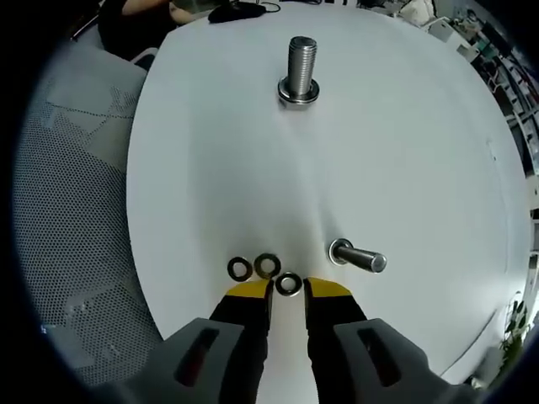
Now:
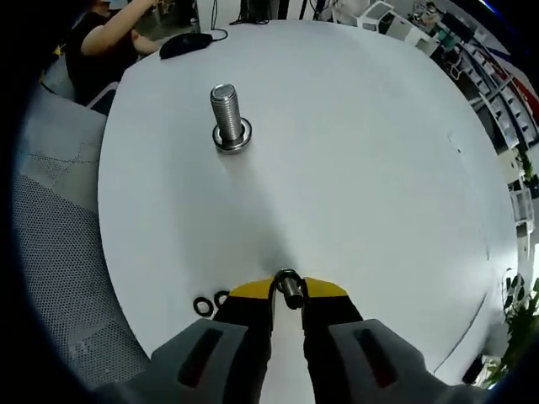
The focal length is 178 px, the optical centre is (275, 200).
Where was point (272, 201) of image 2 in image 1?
[334, 162]
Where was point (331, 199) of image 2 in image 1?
[389, 171]
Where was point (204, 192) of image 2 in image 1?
[260, 143]
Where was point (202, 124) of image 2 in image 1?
[260, 80]
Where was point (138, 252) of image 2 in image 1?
[168, 204]
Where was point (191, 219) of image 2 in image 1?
[242, 169]
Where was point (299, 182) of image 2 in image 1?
[361, 149]
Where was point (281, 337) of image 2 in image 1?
hidden
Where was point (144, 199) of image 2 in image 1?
[186, 146]
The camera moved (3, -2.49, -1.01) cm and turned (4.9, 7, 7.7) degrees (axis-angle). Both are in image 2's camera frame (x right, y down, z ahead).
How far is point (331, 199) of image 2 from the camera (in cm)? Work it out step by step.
Match in image 1: (389, 171)
Lens distortion: too large to triangulate
Estimated depth ≈ 15.9 cm
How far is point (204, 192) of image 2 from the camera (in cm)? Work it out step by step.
Match in image 1: (260, 143)
Lens distortion: small
With the camera's turn undone = (260, 143) rotated by (-4.9, -7, -7.7) degrees = (232, 162)
Disparity in y = 162 − 192 = -30 px
Pixels from centre = 162 − 200 = -38 px
Depth = (focal length × move down − pixels from centre × move ahead) / disparity = (178 × (-2.49) − (-38) × (-1.01)) / (-30) = (-443.22 − 38.38) / (-30) = -481.6 / (-30) = 16.1 cm
